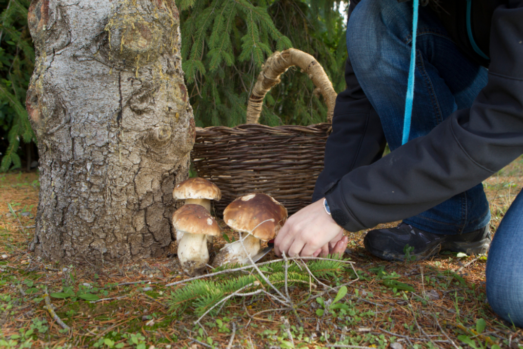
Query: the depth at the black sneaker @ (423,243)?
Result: 792 millimetres
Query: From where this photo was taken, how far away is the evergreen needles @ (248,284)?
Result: 572 millimetres
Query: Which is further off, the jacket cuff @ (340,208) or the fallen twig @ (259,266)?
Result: the fallen twig
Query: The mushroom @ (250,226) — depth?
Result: 660 millimetres
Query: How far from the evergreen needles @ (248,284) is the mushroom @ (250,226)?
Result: 117 millimetres
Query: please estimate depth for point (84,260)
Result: 708 millimetres
